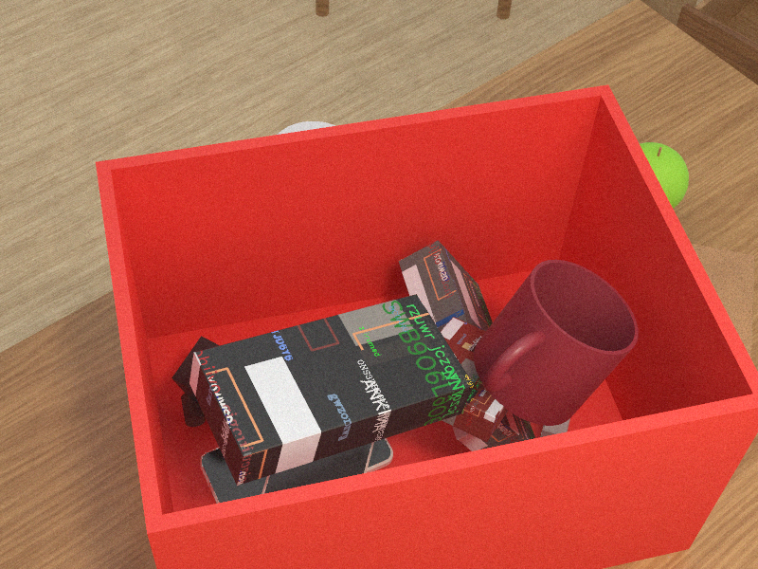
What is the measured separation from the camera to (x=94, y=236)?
205.9 centimetres

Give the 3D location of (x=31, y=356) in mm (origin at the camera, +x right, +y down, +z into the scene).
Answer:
(-300, 62, 1009)

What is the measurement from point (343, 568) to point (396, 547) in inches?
1.55

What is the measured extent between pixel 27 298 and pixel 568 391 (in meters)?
1.367

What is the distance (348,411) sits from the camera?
2.507 feet

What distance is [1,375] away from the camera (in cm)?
99.6

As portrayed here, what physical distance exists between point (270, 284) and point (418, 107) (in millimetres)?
1339

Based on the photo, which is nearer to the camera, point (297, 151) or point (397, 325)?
point (397, 325)

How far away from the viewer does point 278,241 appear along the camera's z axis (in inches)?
37.73

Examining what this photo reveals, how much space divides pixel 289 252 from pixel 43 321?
109.0cm

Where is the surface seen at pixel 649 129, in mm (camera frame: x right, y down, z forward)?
(279, -160, 1203)

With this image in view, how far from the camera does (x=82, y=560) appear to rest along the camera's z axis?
35.36 inches

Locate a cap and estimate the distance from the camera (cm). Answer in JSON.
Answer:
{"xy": [191, 412], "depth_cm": 95.9}

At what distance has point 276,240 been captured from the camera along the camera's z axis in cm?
95.7

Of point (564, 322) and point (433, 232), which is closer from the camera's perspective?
point (564, 322)

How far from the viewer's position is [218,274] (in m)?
0.974

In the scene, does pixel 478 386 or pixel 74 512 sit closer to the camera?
pixel 478 386

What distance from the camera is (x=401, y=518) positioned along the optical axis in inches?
29.38

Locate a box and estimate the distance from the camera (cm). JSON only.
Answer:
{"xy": [327, 387], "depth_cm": 77.3}
